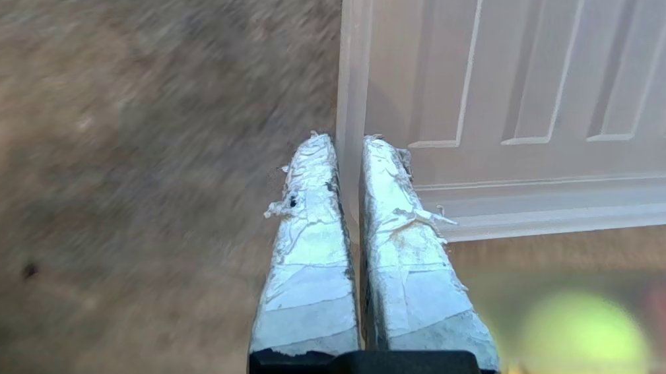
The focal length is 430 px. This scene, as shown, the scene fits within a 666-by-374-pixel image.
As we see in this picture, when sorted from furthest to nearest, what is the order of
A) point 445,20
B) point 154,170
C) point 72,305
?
point 72,305, point 154,170, point 445,20

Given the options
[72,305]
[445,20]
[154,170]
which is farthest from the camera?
[72,305]

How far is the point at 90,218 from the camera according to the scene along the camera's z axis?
26.6 centimetres

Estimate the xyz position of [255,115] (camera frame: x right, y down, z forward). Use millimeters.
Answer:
(-42, -39, 227)

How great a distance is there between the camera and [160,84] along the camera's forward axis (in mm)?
221

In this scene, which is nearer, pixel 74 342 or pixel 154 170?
pixel 154 170

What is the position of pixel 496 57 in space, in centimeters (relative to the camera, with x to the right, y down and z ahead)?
(7.8, -6.2, 20.5)

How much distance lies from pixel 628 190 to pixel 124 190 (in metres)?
0.283

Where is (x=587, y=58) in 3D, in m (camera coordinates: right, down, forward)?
(0.123, -0.063, 0.211)

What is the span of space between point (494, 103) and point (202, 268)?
205 millimetres

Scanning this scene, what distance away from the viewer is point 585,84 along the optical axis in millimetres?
217

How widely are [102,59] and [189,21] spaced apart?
2.10 inches

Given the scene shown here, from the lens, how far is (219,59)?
21.3 centimetres

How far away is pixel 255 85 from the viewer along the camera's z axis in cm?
21.9

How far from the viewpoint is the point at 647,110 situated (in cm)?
22.5

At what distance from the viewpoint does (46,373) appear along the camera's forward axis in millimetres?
347

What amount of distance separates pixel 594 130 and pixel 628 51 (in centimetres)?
4.0

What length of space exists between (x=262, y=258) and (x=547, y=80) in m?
0.192

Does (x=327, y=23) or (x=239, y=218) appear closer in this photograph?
(x=327, y=23)

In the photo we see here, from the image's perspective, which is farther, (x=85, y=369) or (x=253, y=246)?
(x=85, y=369)

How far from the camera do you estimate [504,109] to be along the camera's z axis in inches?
8.56

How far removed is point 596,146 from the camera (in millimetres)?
230

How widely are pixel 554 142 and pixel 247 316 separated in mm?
223
